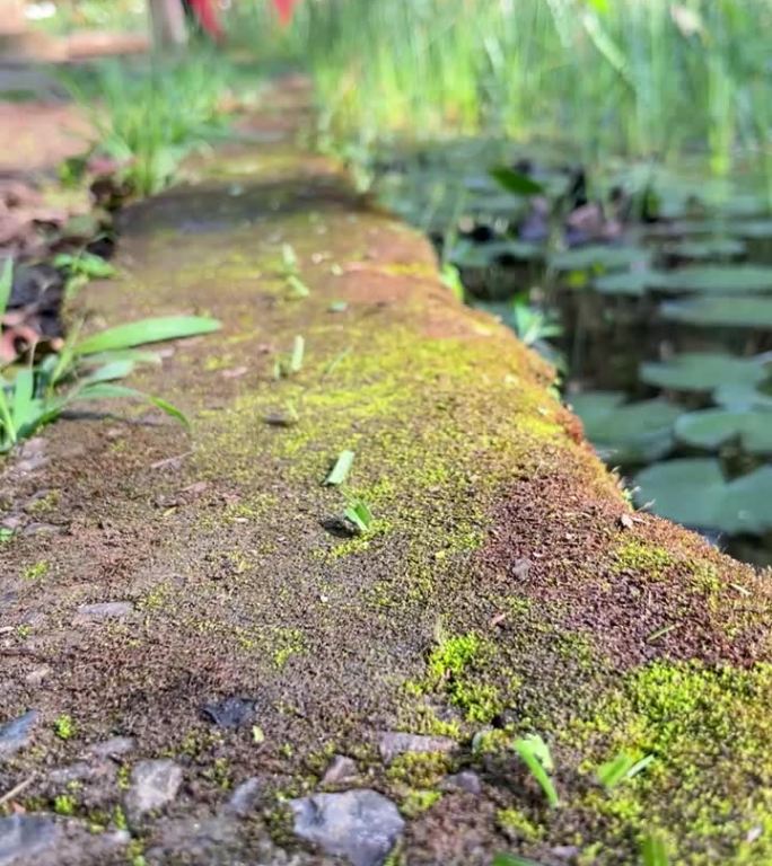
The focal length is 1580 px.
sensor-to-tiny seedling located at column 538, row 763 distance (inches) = 14
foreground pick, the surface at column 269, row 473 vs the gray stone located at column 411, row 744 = gray stone located at column 411, row 744
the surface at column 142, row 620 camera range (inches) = 16
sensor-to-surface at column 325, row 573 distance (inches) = 17
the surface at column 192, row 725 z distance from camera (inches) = 15
